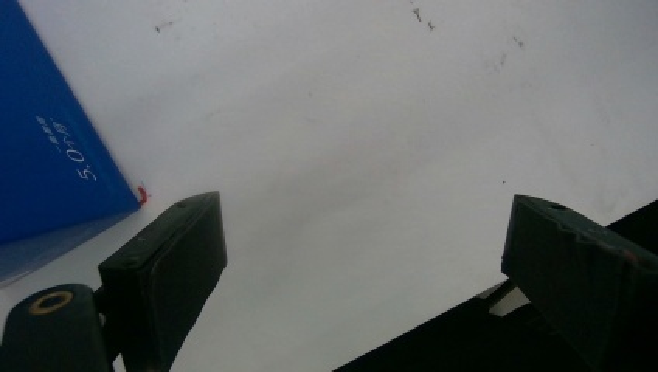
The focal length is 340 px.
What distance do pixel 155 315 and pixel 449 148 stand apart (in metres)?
0.173

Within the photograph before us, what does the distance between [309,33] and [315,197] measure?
0.303 feet

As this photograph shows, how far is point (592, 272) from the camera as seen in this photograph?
6.6 centimetres

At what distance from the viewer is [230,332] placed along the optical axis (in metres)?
0.201

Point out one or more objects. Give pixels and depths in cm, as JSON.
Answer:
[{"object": "box", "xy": [47, 155], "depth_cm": 14.2}]

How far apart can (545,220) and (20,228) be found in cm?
16.1

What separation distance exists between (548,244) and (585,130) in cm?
16.3

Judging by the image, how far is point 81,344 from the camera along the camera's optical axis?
0.163 feet

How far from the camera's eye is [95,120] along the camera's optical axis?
18.7cm

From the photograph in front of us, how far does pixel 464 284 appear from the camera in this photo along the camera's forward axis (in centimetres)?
20.3

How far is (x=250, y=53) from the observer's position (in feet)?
0.613

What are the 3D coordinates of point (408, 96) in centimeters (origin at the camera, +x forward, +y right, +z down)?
(19.2, 4.5, -5.1)

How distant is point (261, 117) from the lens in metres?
0.190

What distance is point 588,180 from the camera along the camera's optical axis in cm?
20.0

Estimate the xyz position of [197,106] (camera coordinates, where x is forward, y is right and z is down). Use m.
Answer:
(0.188, -0.074, -0.045)
